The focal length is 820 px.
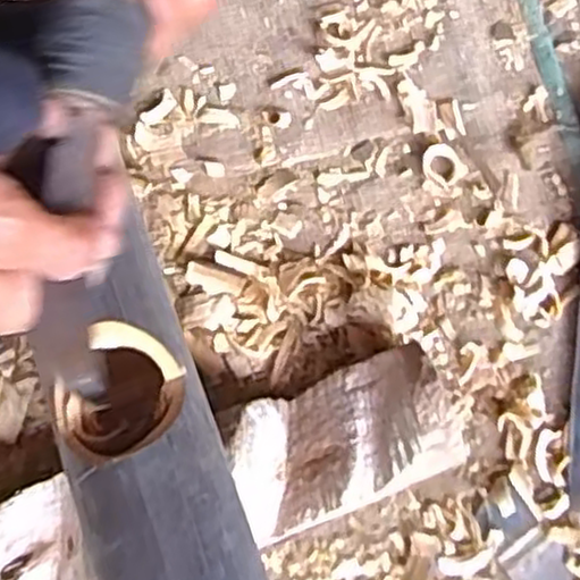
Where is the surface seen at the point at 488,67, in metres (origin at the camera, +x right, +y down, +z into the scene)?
(0.137, -0.154, 0.548)

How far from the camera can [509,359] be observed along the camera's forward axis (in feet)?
1.645

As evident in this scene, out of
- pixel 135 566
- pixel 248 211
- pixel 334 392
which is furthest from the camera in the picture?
pixel 248 211

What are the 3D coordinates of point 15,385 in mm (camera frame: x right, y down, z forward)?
(-160, 54, 501)

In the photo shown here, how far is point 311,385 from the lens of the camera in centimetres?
50.1

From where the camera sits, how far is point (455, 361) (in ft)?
1.645

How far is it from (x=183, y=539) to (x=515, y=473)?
0.679 feet

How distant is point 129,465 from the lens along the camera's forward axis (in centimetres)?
38.1

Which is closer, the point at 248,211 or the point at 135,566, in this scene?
the point at 135,566

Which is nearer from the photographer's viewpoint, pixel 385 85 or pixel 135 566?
pixel 135 566

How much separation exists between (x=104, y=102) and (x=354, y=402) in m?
0.216

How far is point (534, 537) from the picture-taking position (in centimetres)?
47.5

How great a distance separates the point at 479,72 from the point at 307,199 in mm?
150

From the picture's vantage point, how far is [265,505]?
45.3cm

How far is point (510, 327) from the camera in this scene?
1.654 feet

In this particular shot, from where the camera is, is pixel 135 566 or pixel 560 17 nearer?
pixel 135 566

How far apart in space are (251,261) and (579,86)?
0.257 meters

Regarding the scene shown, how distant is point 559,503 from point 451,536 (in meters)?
0.064

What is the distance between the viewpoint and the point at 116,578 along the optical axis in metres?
0.375

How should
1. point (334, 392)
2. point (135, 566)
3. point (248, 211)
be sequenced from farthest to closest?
1. point (248, 211)
2. point (334, 392)
3. point (135, 566)

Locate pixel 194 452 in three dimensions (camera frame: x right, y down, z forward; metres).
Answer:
(-0.043, 0.072, 0.392)

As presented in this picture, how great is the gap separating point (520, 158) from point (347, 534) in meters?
0.256

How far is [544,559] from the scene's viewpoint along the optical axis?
0.472m
